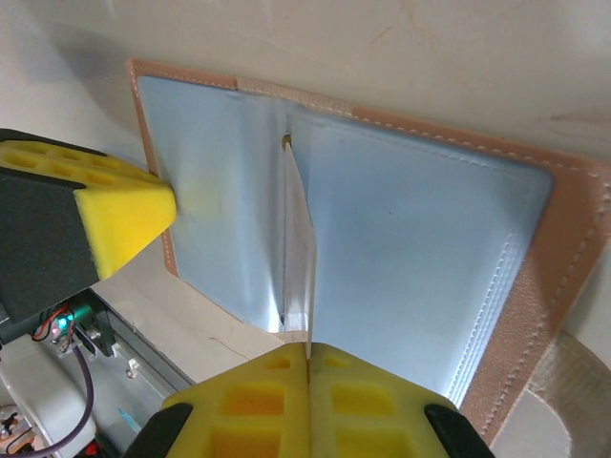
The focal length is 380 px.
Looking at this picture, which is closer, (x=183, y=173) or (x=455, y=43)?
(x=455, y=43)

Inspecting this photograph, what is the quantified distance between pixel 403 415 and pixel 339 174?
0.057m

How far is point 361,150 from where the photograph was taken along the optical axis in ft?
0.300

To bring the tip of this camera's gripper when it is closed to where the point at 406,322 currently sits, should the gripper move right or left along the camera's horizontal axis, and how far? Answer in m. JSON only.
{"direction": "right", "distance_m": 0.027}

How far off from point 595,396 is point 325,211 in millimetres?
76

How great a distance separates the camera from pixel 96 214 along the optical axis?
126 mm

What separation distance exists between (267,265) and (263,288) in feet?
0.039

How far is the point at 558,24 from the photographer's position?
6.4 centimetres

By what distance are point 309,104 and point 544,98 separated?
0.178ft

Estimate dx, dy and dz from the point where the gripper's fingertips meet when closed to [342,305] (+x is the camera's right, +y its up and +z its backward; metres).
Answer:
(0.010, 0.011, -0.018)

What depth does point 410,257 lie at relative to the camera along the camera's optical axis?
0.305 feet

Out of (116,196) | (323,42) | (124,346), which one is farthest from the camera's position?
(124,346)

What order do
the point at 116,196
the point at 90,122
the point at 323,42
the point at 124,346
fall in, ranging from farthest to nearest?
1. the point at 124,346
2. the point at 90,122
3. the point at 116,196
4. the point at 323,42

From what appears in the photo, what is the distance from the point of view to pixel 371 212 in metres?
0.093

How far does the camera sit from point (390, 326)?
4.13 inches

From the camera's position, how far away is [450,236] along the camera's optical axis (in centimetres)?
8.8

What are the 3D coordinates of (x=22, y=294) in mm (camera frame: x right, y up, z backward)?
(-97, -23, -128)

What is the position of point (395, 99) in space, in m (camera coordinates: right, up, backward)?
(0.021, 0.030, -0.087)

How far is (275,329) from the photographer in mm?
146

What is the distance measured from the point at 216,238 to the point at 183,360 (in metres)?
0.150

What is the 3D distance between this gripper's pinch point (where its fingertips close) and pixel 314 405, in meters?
0.032

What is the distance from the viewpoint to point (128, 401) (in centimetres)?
39.9

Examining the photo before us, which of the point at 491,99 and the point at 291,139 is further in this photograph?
the point at 291,139

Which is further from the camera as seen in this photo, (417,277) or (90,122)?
(90,122)

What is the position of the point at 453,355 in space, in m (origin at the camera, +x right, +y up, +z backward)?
(0.040, -0.034, -0.101)

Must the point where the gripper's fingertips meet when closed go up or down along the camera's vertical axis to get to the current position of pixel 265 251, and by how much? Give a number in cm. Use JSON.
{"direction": "up", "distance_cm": 2.6}

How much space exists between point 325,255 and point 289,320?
0.128ft
